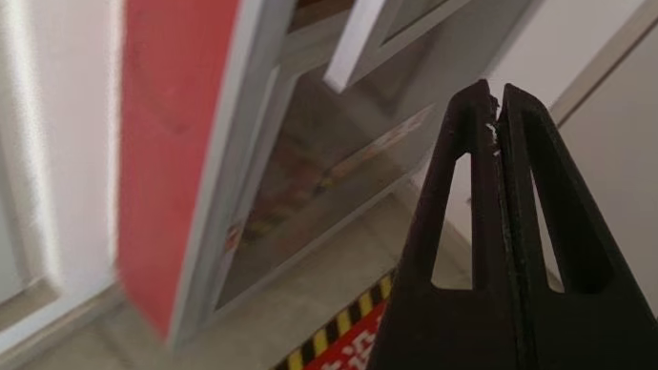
[request] Point (97, 125) or point (557, 11), which one's closer?
[reply] point (97, 125)
[request] Checking: how far is point (177, 289) from point (583, 52)?
[reply] ~77.0 centimetres
[request] Which is the closer of the two, point (177, 289) or point (503, 58)?
[reply] point (177, 289)
[request] More than 150 centimetres between the camera and point (583, 52)?
[reply] no
[request] depth from camera for point (140, 283)
[reply] ~107.0 centimetres
[request] how far away is point (140, 283) from point (503, 58)
[reply] ~74.7 centimetres
